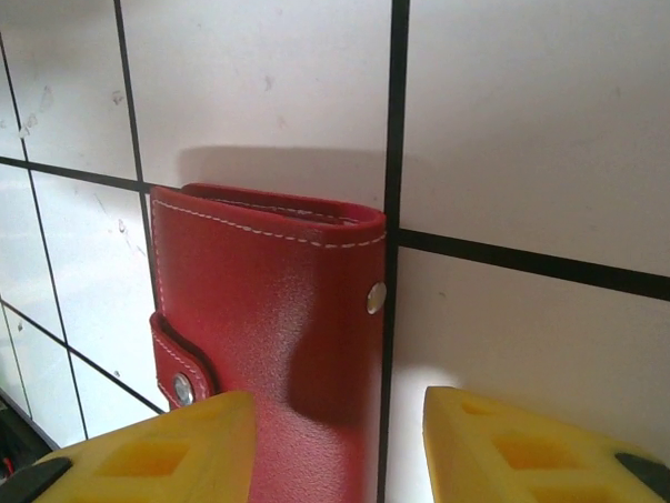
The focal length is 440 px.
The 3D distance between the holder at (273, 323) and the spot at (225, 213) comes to 0.027 meters.
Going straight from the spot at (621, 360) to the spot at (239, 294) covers 0.076 meters.
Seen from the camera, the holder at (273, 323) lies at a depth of 0.095 meters.
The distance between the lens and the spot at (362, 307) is 0.087 meters.
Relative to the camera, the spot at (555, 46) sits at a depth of 0.070 meters.
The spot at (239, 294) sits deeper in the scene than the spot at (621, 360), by 0.024 meters.
